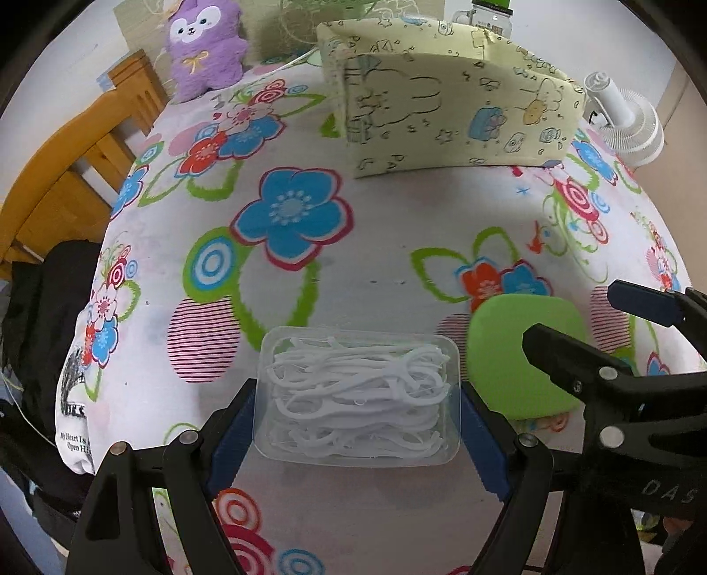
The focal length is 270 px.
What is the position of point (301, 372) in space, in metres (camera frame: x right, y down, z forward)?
(-0.023, 0.027, 0.112)

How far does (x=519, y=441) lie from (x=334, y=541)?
11.4 centimetres

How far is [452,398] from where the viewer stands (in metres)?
0.107

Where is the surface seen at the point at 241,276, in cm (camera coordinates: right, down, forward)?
(-7.3, -2.1, 16.1)

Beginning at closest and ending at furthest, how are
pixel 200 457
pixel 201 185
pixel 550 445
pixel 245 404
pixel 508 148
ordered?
pixel 200 457
pixel 245 404
pixel 550 445
pixel 508 148
pixel 201 185

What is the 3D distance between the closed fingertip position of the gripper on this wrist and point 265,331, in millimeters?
58

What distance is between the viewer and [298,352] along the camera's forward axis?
0.116m

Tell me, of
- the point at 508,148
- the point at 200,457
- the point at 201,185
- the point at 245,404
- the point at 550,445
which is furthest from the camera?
the point at 201,185

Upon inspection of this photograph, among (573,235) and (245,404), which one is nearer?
(245,404)

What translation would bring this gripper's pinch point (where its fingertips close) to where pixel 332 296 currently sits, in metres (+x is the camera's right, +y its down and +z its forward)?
(-0.013, -0.042, 0.023)

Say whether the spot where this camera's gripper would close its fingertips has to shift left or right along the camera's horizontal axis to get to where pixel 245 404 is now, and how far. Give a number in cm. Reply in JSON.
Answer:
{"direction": "left", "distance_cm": 4.2}

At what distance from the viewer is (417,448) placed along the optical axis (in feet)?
0.342

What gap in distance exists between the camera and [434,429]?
106mm

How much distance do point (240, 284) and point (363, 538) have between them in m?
0.166

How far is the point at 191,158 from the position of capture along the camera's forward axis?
21.4 cm

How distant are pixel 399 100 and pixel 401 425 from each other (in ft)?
0.557

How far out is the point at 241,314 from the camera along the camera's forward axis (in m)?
0.152

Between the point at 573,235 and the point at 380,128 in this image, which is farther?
the point at 573,235

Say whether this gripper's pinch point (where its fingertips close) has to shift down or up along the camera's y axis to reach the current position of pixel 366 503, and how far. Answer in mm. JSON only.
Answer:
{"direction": "down", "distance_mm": 66}

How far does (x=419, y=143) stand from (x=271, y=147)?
0.432 ft

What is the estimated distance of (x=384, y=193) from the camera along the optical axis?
177mm

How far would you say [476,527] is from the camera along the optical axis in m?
0.104

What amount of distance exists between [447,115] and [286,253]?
0.138 meters

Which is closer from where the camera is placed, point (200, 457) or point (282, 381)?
point (200, 457)

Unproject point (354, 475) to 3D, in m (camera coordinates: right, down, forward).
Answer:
(-0.001, 0.085, 0.120)

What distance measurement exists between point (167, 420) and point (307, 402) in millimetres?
107

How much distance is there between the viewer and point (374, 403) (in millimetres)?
106
